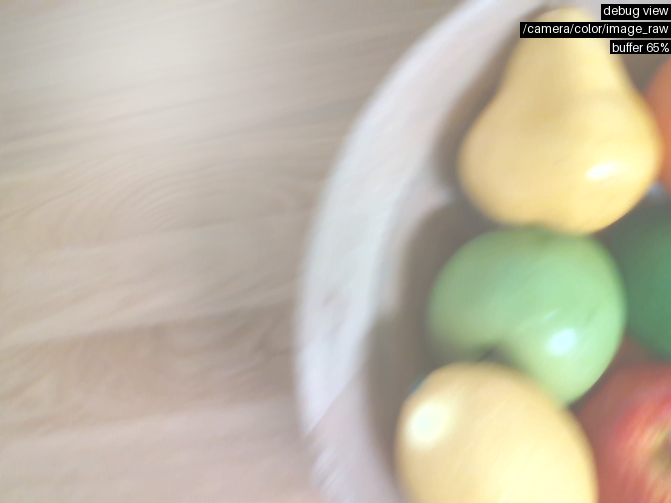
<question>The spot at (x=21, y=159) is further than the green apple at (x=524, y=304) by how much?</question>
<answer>13.4 cm.</answer>
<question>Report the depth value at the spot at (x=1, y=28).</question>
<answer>38.5 cm.</answer>
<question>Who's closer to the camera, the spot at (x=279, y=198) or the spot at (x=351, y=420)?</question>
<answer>The spot at (x=351, y=420).</answer>
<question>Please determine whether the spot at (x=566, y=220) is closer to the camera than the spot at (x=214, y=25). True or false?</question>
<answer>True.</answer>
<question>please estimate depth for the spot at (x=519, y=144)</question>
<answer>25.2 cm.</answer>
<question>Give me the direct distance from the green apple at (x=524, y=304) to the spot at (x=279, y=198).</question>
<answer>16.9 cm.</answer>
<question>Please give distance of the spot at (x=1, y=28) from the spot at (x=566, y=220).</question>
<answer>34.3 cm.</answer>
